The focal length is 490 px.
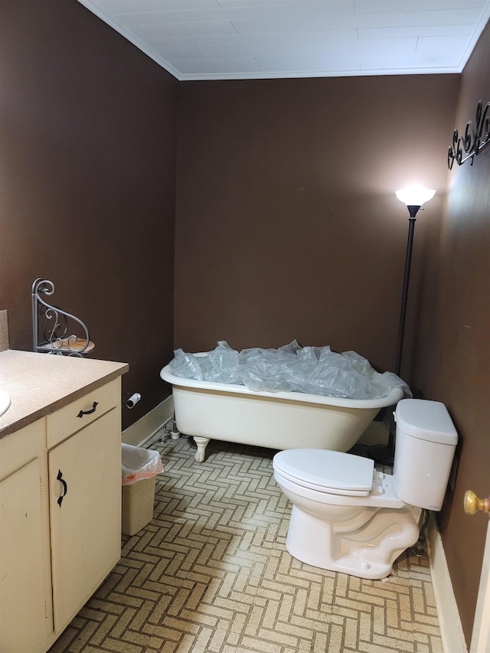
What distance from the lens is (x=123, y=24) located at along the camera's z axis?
8.03 feet

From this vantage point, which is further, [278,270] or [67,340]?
[278,270]

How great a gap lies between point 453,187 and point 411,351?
1.05m

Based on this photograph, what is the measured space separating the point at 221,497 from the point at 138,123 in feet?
7.05

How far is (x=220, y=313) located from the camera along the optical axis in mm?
3455

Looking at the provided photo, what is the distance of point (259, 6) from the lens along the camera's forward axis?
2193 millimetres

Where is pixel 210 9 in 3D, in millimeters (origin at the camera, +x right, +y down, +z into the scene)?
(-157, -1464, 2246)

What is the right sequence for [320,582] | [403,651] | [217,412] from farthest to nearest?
[217,412]
[320,582]
[403,651]

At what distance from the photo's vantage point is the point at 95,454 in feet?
5.38

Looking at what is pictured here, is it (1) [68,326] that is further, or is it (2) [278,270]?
(2) [278,270]

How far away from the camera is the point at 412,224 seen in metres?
2.87

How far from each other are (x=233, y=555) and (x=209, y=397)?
94 cm

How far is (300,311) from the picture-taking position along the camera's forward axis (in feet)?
10.9

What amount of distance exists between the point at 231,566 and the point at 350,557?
51 cm

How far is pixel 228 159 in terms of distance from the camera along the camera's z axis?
3311 mm

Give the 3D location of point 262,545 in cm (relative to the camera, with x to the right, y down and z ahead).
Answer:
(8, 99, 219)

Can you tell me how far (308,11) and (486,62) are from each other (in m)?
0.82

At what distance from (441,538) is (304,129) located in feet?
8.14

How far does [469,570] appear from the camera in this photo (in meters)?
1.52

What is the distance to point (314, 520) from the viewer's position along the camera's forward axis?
6.75ft

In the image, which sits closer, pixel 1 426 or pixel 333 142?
pixel 1 426

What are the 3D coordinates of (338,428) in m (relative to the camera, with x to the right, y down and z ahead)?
(0.51, 0.56, 2.66)

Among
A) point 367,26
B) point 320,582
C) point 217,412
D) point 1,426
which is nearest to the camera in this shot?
point 1,426
